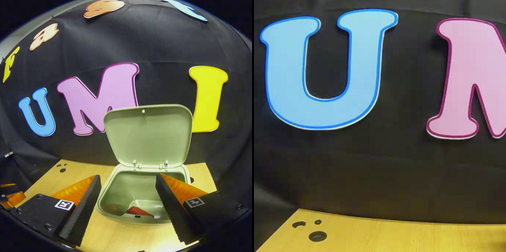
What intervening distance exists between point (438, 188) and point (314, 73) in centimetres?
43.6

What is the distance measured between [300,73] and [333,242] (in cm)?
47.9

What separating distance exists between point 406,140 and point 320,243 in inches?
14.98

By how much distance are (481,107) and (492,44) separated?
6.46 inches

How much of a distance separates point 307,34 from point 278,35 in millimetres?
83

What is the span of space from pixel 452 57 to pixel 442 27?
0.265 feet

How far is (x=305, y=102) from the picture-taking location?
537 mm

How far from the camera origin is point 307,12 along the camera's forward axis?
0.490 m

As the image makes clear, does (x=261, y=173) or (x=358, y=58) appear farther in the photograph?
(x=261, y=173)

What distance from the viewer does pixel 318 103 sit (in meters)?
0.534

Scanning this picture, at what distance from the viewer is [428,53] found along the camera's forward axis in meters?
0.474

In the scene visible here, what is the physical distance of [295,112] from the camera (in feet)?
1.798

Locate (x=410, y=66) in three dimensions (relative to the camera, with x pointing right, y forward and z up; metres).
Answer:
(0.058, 0.488, 0.146)

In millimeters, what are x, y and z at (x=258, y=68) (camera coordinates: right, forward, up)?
(-323, 538, 178)

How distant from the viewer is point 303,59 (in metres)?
0.513

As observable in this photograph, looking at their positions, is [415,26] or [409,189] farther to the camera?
[409,189]

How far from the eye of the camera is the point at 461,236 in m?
0.544

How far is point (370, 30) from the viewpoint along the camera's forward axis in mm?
478

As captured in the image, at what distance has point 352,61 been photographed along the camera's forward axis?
50.0cm

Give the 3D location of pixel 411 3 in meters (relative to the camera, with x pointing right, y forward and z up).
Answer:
(0.046, 0.452, 0.308)

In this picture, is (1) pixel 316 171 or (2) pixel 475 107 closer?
(2) pixel 475 107
